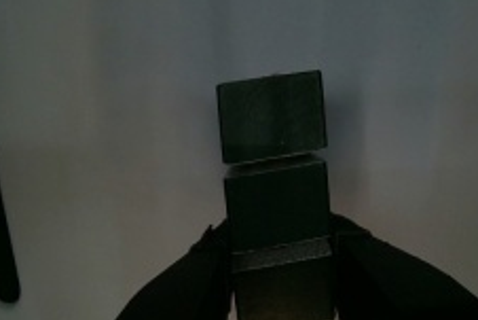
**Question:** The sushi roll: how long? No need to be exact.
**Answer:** 3 cm

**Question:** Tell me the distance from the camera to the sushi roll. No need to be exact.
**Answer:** 10 cm

